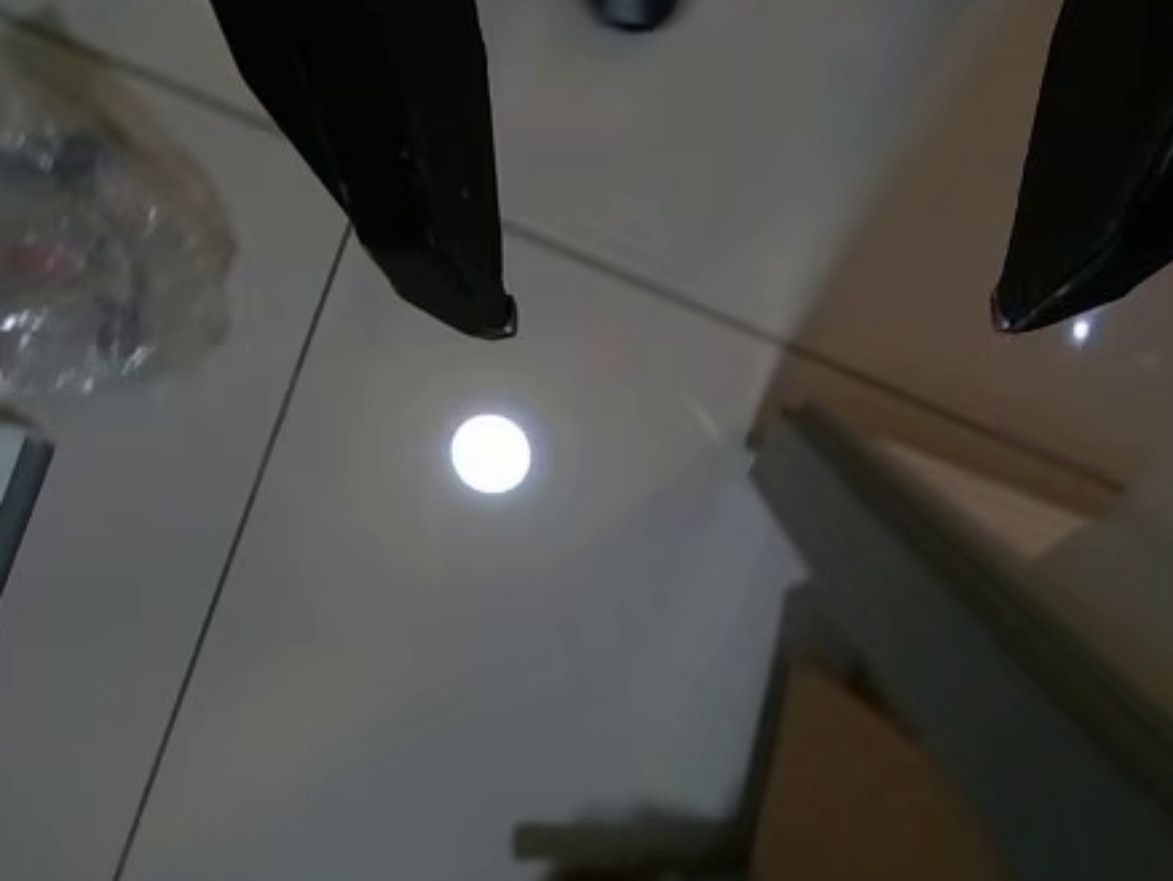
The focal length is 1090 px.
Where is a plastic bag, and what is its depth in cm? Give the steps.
Location: (6, 231)
Opposite edges: (14, 41), (14, 397)
Span in the image = 397 - 41 = 356 px
Physical span: about 20.7 cm
Distance from the camera = focal length * physical span / span in the image = 1090 * 20.7 / 356 = 63.4 cm
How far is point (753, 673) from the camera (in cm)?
75.2
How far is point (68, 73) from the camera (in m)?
0.614
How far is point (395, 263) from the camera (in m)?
0.092
